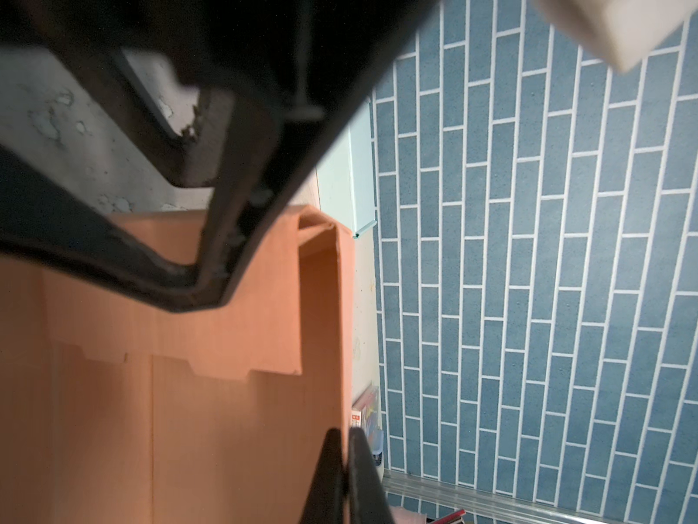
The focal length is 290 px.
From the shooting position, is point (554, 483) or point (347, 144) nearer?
point (347, 144)

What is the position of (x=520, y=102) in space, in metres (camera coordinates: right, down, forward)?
(0.293, -0.254, 0.524)

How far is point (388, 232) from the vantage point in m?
0.637

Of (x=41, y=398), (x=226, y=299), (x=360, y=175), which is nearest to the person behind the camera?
(x=226, y=299)

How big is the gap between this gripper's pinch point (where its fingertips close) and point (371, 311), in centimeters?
50.3

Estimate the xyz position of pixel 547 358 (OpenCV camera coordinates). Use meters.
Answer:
(0.395, 0.181, 0.594)

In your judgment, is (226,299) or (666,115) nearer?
(226,299)

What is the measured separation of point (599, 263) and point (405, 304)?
1.149ft

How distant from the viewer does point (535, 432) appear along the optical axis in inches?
24.89

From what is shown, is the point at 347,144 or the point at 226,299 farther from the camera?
the point at 347,144

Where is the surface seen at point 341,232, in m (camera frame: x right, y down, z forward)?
(-0.002, -0.008, 0.090)

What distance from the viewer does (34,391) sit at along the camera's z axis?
9.8 centimetres

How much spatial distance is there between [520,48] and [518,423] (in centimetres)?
67.7

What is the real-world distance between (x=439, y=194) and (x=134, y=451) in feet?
1.889

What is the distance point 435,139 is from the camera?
1.886ft

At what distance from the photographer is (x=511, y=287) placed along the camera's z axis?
0.586 meters

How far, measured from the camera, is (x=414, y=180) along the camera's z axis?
0.600 metres

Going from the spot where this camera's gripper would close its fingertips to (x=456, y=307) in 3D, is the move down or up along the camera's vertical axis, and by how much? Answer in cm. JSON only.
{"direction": "down", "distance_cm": 3.6}

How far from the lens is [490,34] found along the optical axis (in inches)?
20.37

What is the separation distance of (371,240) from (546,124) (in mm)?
349

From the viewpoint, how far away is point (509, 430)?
25.53 inches

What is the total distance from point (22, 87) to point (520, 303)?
675mm

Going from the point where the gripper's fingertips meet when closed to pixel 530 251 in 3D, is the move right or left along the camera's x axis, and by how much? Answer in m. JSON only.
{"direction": "right", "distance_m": 0.342}

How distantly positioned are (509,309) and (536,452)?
31.5 centimetres

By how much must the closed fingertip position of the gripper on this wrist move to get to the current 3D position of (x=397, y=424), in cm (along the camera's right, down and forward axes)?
(12.4, 32.6, 63.5)

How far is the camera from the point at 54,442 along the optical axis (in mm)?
102

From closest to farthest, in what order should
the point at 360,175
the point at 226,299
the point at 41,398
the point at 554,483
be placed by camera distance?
the point at 226,299 < the point at 41,398 < the point at 360,175 < the point at 554,483
